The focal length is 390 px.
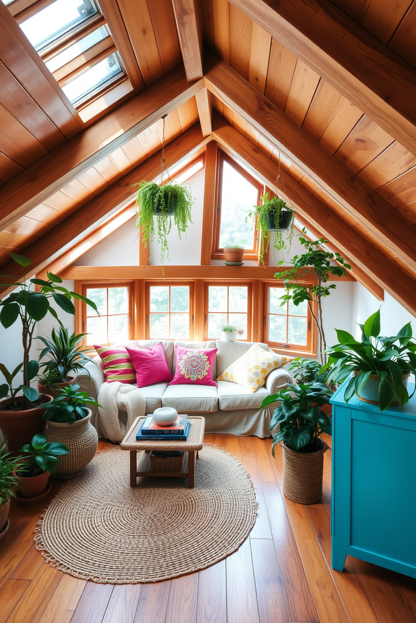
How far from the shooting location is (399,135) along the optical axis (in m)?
1.35

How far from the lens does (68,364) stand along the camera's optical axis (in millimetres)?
3383

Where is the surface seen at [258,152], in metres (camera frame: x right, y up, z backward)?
(0.42, 1.33, -3.28)

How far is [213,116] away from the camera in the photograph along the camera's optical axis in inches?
134

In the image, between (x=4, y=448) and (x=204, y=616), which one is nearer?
(x=204, y=616)

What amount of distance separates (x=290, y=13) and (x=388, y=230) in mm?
1105

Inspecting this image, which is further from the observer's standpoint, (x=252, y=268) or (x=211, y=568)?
(x=252, y=268)

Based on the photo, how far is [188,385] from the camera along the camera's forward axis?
13.3 ft

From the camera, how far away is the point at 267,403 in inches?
107

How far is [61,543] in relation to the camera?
7.70 ft

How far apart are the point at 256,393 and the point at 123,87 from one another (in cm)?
276

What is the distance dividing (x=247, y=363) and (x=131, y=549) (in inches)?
84.2

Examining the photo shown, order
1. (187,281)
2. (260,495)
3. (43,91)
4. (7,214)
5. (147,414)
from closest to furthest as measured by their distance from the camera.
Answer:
(43,91) < (7,214) < (260,495) < (147,414) < (187,281)

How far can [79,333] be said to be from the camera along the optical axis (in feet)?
14.5

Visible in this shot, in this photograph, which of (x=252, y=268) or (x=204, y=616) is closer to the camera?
(x=204, y=616)

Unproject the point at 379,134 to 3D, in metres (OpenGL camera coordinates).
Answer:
(0.73, 0.75, -1.66)

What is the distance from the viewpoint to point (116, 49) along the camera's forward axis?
2.00 m

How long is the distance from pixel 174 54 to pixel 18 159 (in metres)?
1.08

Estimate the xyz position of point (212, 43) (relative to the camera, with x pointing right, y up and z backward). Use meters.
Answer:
(0.03, 1.54, -2.24)

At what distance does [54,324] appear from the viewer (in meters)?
4.29

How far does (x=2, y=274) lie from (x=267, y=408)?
260cm

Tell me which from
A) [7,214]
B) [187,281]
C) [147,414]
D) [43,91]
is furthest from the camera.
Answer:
[187,281]

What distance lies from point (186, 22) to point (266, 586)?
9.25ft
